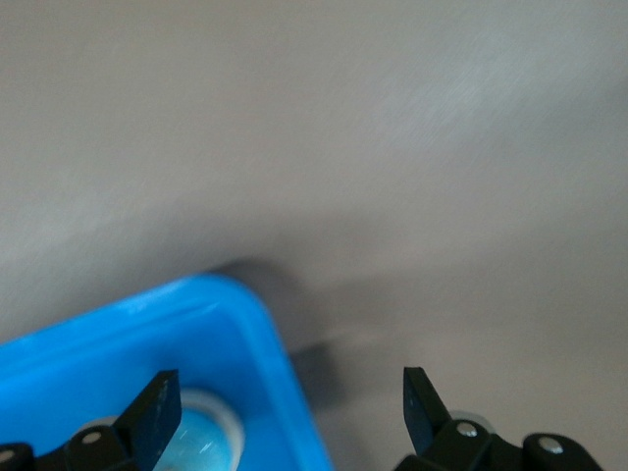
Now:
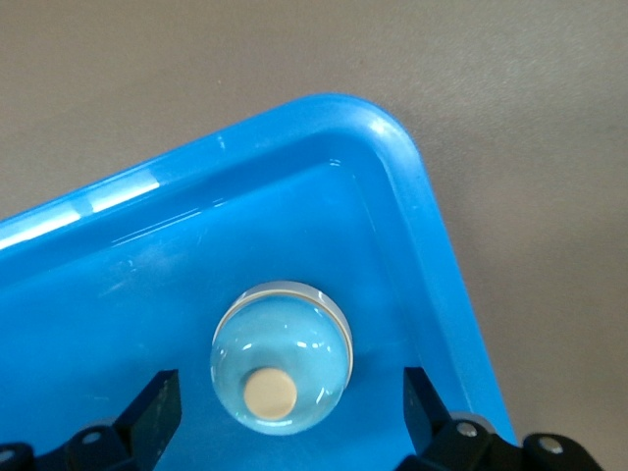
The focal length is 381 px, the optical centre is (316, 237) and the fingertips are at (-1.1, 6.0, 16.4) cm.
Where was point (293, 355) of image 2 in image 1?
[179, 463]
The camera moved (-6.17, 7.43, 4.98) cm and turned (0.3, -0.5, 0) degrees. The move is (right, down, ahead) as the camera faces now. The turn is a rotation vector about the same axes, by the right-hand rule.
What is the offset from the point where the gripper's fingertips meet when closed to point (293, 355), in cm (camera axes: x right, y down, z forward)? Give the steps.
Match in image 1: (179, 463)
Lens distortion: small
With the camera's turn undone = (179, 463) rotated by (-0.3, 0.5, 0) degrees = (182, 465)
Disparity in x = 182 − 293 = -111 px
Pixels from centre = 182 − 316 = -134 px
Depth = (focal length × move right − pixels from centre × move ahead) / disparity = (381 × (-6.17) − (-134) × 4.98) / (-111) = (-2350.77 − (-667.32)) / (-111) = -1683.45 / (-111) = 15.2 cm
Right of the camera = (x − centre x) × depth / focal length = (293 − 316) × 15.2 / 381 = -0.9 cm
Down from the camera = (y − centre y) × depth / focal length = (355 − 237) × 15.2 / 381 = 4.7 cm
Offset = (right, down, depth) − fingertips = (-0.9, 4.7, 15.2) − (-1.1, 6.0, 16.4) = (0.2, -1.3, -1.2) cm
Would the fingertips close on that exact spot? maybe
